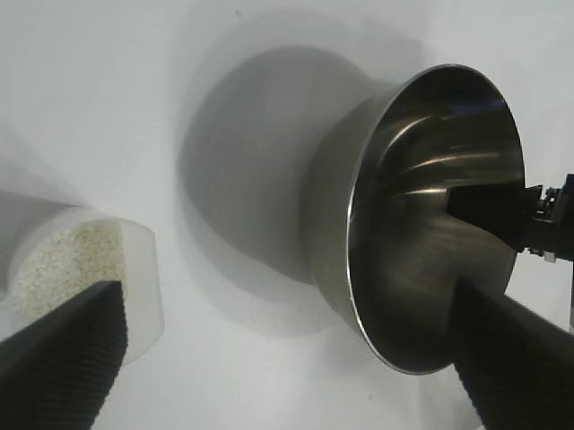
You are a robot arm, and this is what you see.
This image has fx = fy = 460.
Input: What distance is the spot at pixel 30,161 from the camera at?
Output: Somewhere near 26.4cm.
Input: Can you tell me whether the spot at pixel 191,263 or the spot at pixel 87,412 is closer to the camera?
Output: The spot at pixel 87,412 is the nearer one.
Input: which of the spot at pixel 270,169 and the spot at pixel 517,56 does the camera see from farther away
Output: My answer is the spot at pixel 517,56.
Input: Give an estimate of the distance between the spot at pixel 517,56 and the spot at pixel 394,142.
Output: Somewhere around 23.8cm.
